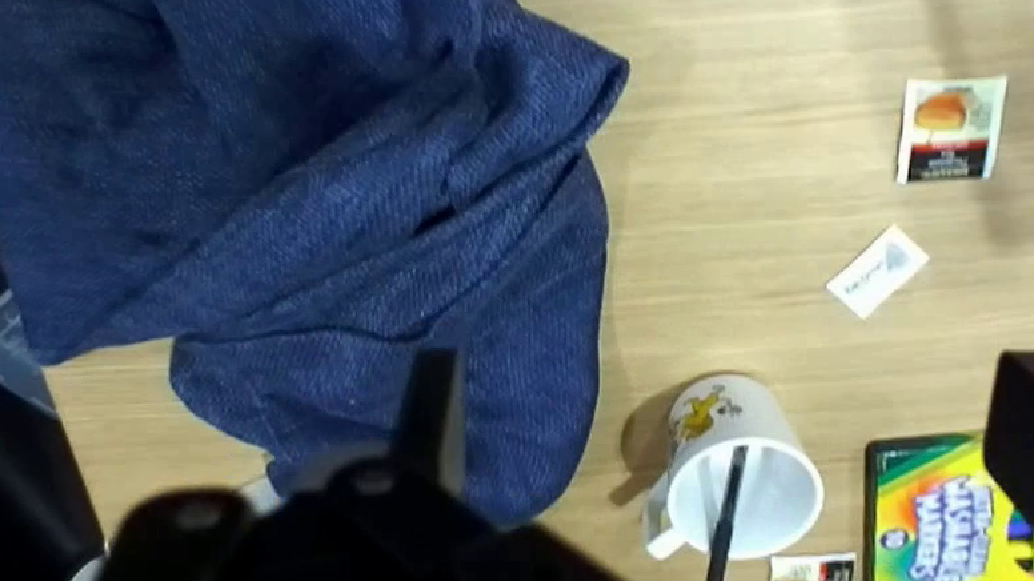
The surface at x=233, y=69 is 0.075 m above the work surface.
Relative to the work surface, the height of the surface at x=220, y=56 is 0.075 m.
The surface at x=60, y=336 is 0.029 m above the work surface.
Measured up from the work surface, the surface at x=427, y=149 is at 0.089 m.
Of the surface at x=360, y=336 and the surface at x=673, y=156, the surface at x=360, y=336 is higher.
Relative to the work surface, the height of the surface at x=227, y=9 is 0.072 m.
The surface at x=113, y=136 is 0.053 m above the work surface.
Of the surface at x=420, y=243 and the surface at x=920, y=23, the surface at x=420, y=243 is higher.
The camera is 0.546 m above the work surface.
